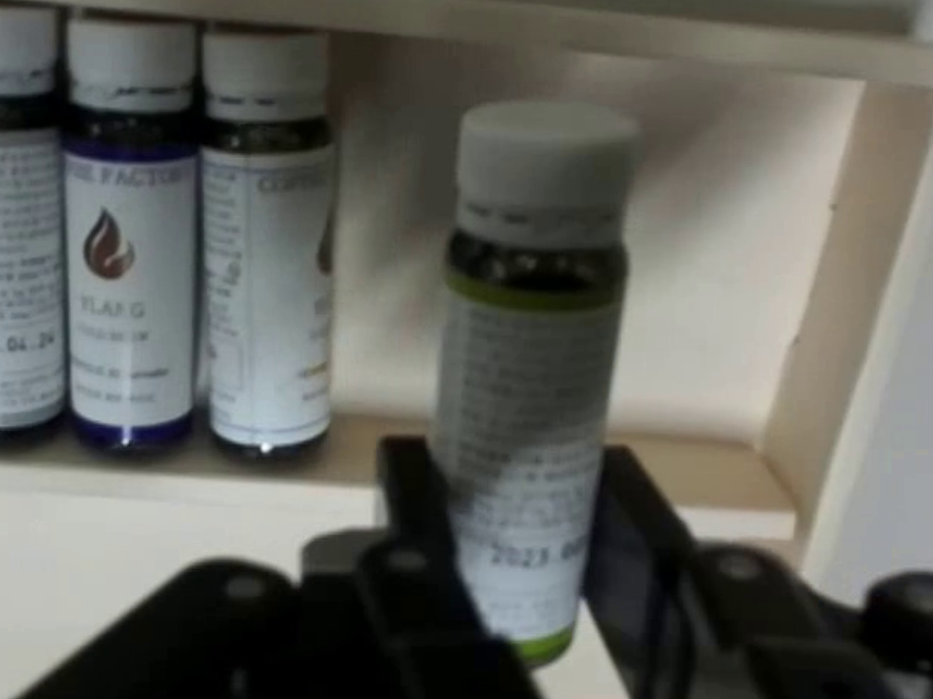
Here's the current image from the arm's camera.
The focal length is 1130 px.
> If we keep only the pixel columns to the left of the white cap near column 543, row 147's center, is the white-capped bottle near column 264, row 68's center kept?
yes
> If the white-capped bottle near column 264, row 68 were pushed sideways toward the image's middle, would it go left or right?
right
